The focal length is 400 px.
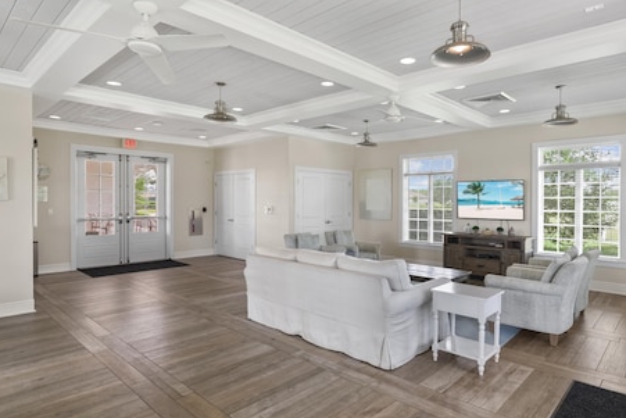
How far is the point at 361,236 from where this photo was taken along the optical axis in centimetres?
974

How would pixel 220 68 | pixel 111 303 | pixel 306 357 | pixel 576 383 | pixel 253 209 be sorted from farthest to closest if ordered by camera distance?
pixel 253 209 → pixel 111 303 → pixel 220 68 → pixel 306 357 → pixel 576 383

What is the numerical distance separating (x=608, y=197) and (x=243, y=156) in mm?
7610

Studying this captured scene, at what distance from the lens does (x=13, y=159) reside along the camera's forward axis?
5554 mm

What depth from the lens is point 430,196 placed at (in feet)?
27.4

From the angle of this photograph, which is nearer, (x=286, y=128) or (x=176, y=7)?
(x=176, y=7)

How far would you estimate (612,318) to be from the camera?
4.54 meters

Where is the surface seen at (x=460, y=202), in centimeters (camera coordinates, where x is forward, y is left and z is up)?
(767, -294, 14)

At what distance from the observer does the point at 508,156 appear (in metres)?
6.98

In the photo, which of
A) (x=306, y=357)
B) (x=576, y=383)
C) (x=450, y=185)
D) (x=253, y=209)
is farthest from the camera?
(x=253, y=209)

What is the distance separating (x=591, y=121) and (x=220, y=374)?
646 cm

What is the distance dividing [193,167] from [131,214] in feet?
6.08

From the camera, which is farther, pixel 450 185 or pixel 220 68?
pixel 450 185

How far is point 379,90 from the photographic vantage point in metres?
4.97

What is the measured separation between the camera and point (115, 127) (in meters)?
8.83

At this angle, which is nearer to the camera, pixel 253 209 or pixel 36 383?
pixel 36 383

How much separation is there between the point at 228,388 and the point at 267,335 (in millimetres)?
1179

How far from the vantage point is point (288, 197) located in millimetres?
8625

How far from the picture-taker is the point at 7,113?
5.52 meters

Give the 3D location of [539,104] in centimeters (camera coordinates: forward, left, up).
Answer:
(593, -355, 163)

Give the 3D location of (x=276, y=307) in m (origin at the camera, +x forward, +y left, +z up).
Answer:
(4.56, 0.38, -1.11)

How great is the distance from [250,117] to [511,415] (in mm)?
6427

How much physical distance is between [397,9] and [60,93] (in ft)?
15.3
